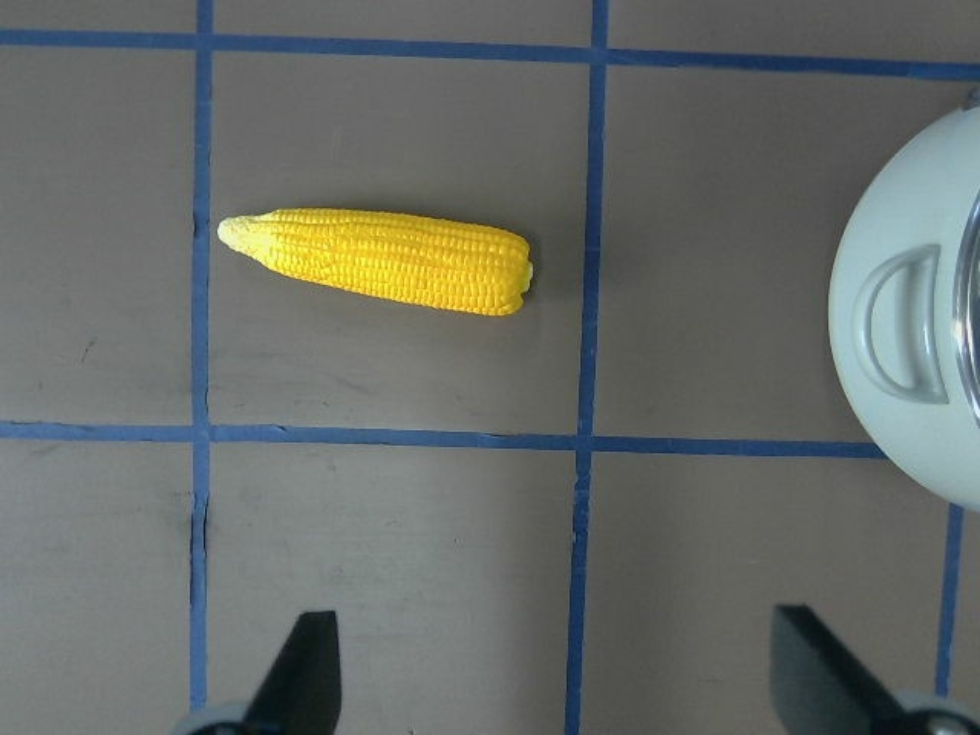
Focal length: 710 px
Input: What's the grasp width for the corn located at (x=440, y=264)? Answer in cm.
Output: 4.8
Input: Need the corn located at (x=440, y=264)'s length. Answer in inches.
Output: 7.2
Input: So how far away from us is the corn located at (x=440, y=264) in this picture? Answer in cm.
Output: 39.2
